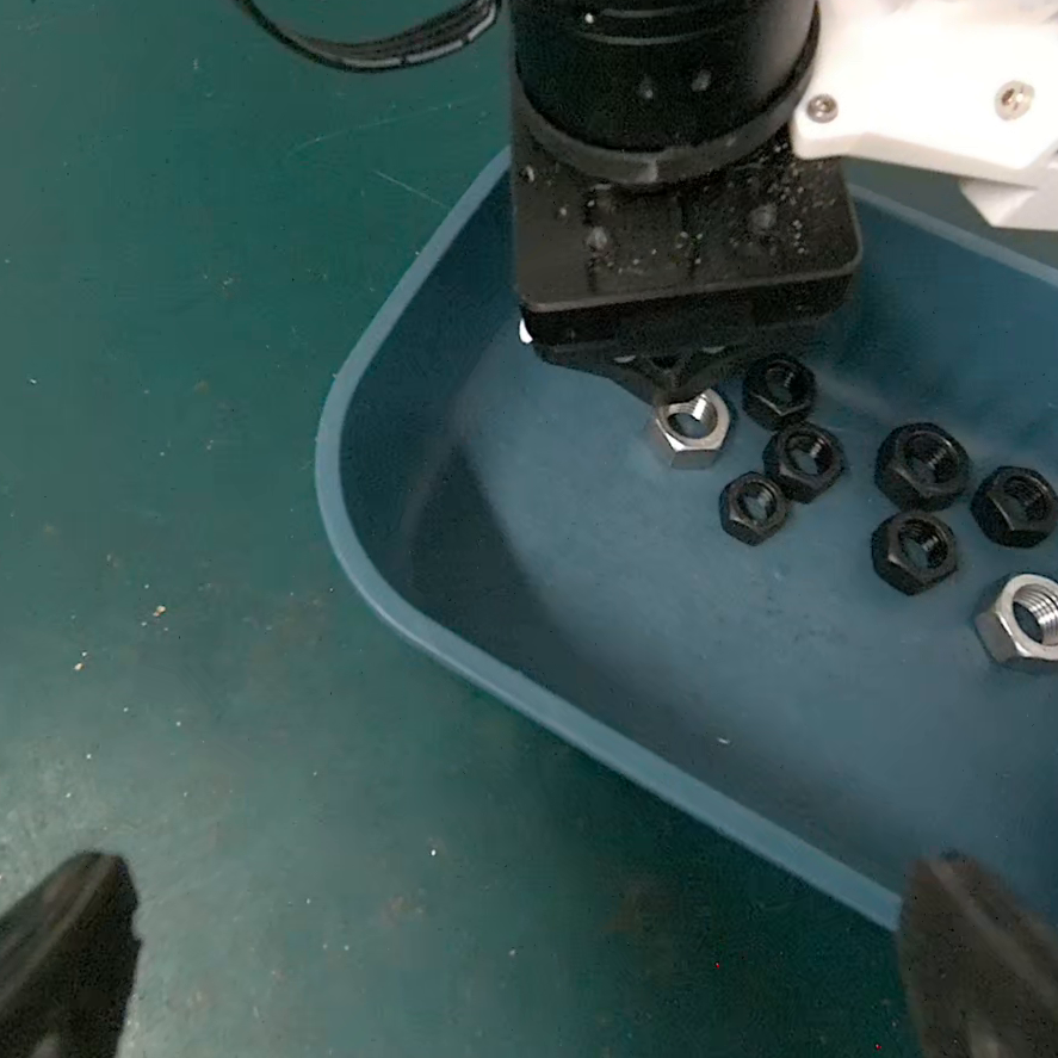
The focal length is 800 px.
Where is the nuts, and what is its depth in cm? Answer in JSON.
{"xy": [917, 468], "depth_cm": 26.3}
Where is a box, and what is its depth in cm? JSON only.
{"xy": [452, 543], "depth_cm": 24.6}
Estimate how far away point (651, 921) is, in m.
0.207
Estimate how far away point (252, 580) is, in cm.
24.3
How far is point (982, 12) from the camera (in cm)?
16.2
